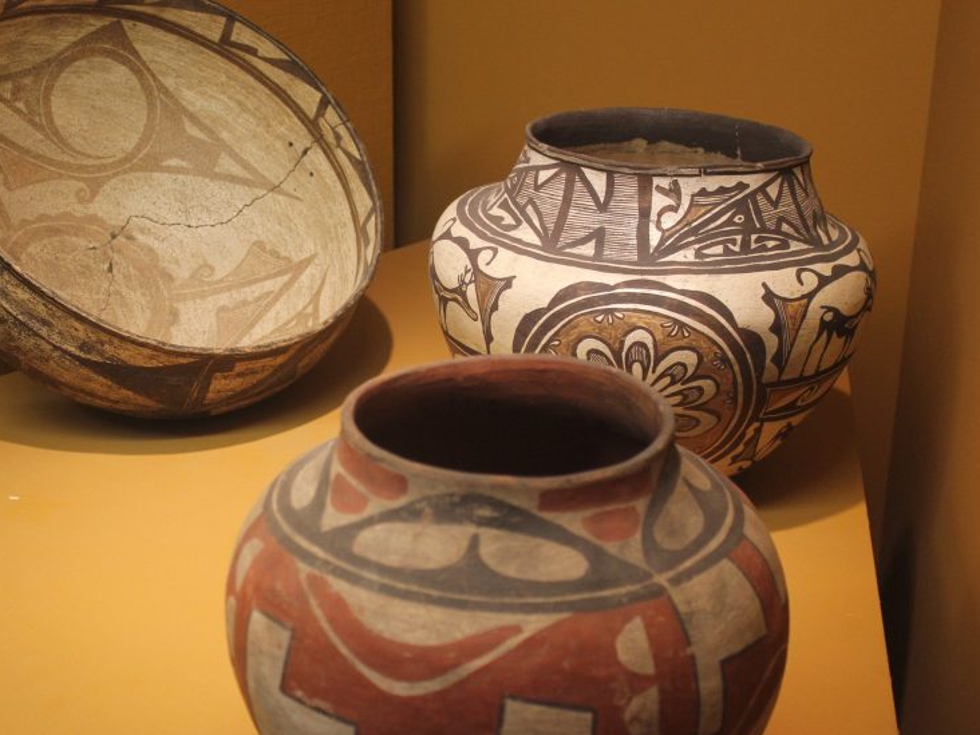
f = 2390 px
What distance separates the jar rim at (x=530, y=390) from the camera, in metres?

Around 1.275 metres

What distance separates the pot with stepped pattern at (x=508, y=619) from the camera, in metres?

Around 1.110 metres

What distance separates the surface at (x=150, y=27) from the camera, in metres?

Around 2.001 metres

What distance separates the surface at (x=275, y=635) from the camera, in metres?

Around 1.160 metres

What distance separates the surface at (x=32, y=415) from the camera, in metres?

Around 1.863 metres

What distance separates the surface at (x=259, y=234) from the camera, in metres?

Around 2.019 metres

